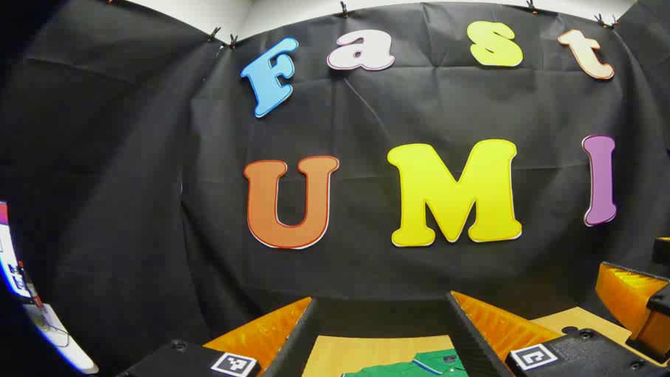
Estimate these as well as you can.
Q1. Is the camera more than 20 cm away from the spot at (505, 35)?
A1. yes

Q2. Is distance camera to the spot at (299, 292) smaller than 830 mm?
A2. yes

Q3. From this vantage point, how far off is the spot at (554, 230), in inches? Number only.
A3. 17

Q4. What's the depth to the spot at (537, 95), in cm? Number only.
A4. 46

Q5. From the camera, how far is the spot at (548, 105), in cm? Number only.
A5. 46

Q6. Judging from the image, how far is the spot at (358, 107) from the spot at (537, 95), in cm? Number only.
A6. 55

